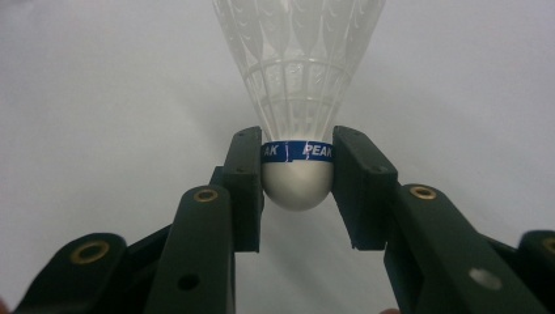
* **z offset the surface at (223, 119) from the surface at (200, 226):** 10.2 cm.
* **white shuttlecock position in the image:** (297, 79)
